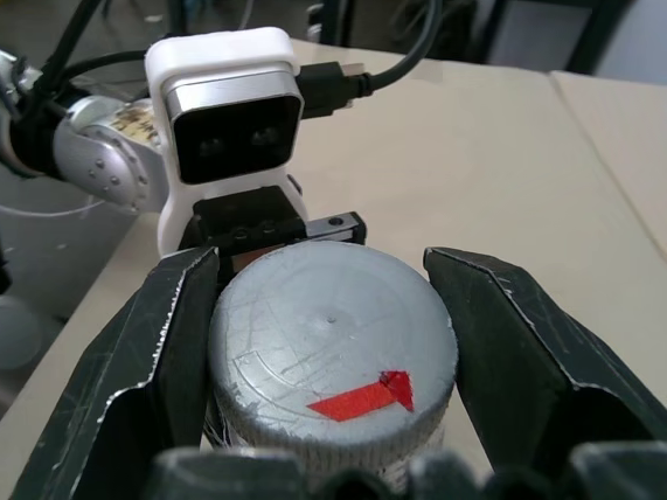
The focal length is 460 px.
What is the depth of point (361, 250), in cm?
9.7
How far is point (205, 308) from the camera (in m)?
0.08
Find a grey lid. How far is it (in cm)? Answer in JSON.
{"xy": [331, 374], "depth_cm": 7.4}
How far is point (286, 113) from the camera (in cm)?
14.0
